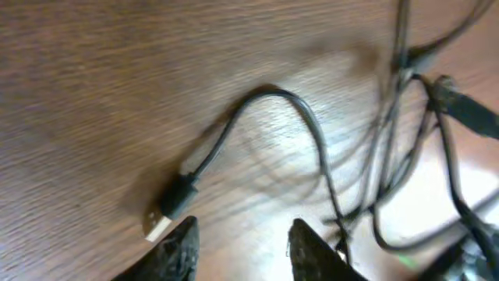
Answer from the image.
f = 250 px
lateral correction for the plug at pixel (168, 212): left
remaining gripper advance to the plug at pixel (168, 212): 2 centimeters
